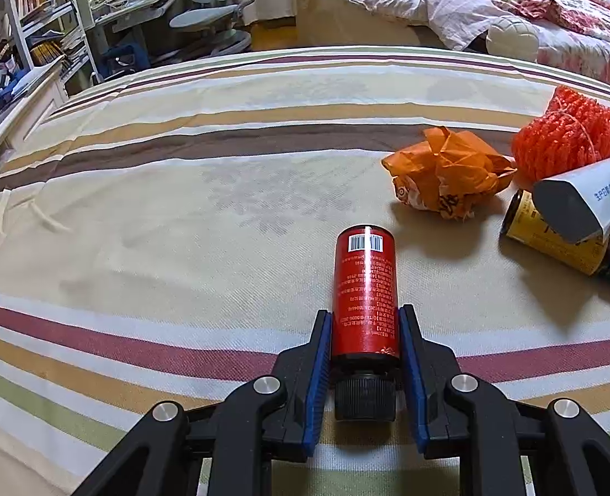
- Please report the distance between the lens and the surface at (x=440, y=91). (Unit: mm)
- 232 mm
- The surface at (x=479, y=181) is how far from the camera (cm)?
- 12.2 cm
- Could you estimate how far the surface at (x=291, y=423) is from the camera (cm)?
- 7.1 cm
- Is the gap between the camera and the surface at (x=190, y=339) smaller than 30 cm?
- yes
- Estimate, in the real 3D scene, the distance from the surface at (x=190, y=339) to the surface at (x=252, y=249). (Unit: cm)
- 5.0 cm
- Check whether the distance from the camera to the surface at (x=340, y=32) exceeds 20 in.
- yes
